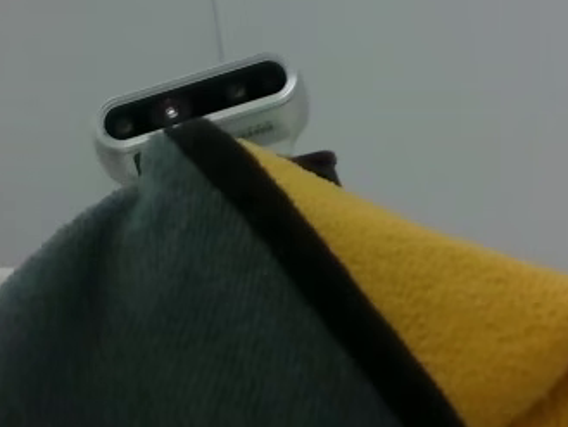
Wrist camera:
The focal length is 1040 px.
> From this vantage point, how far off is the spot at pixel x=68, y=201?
Estimated at 29.3 in.
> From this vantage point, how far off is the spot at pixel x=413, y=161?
Estimated at 31.1 in.
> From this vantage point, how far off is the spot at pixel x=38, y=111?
Estimated at 29.4 in.
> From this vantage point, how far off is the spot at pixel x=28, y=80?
Estimated at 29.4 in.
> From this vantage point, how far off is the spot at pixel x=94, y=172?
Estimated at 29.5 in.
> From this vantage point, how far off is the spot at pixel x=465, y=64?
Estimated at 31.6 in.
